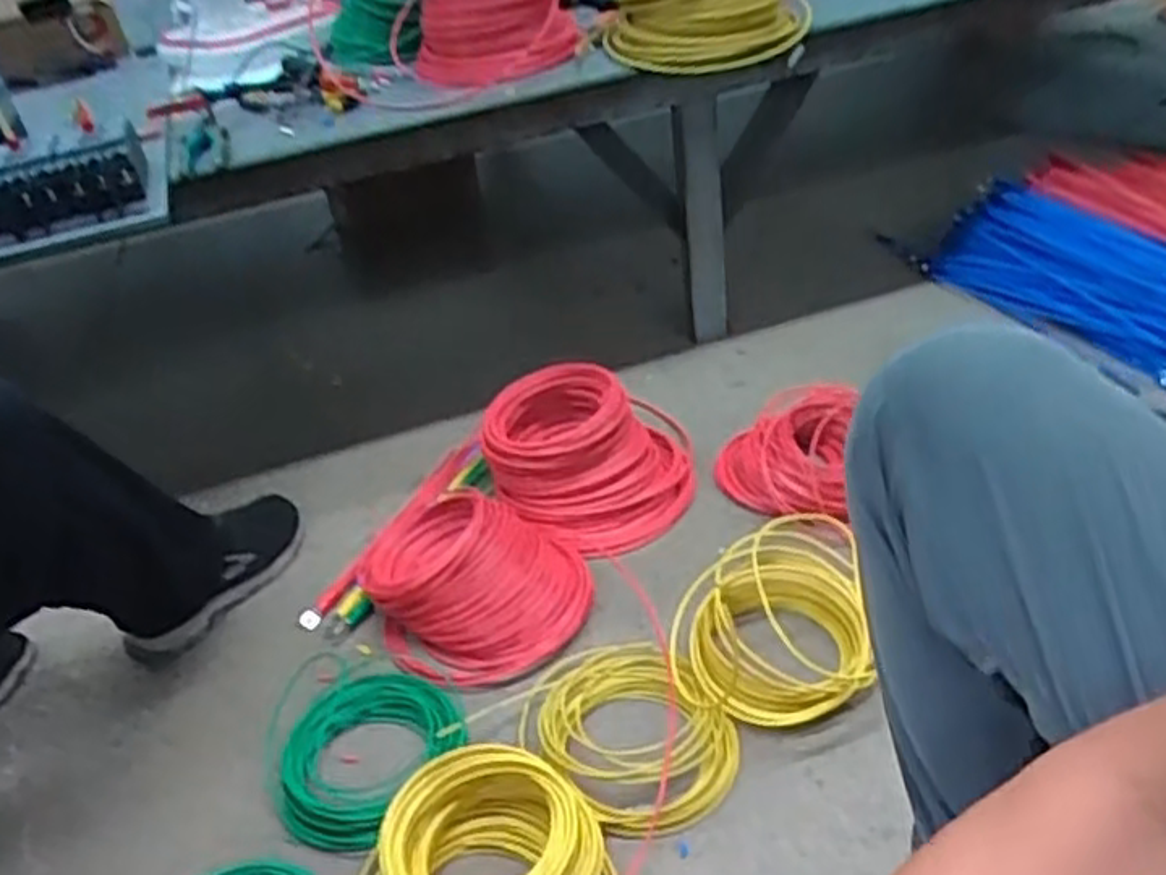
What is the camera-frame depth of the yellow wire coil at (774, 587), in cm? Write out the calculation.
Edge pixels: (775, 517), (775, 728)
Real span across the view ≈ 20.7 cm
Apparent span = 728 - 517 = 211 px
Focal length ≈ 1010 px
Distance from the camera = focal length × real span / apparent span = 1010 × 20.7 / 211 = 99.1 cm
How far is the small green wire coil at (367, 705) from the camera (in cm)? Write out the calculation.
Edge pixels: (427, 681), (289, 834)
Real span across the view ≈ 20.1 cm
Apparent span = √((427 - 289)² + (834 - 681)²) = 206 px
Distance from the camera = focal length × real span / apparent span = 1010 × 20.1 / 206 = 98.5 cm
